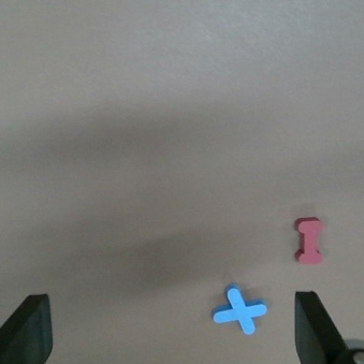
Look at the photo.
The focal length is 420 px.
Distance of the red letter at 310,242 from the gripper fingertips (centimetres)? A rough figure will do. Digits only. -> 15
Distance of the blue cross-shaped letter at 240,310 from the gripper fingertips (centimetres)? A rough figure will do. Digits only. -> 15
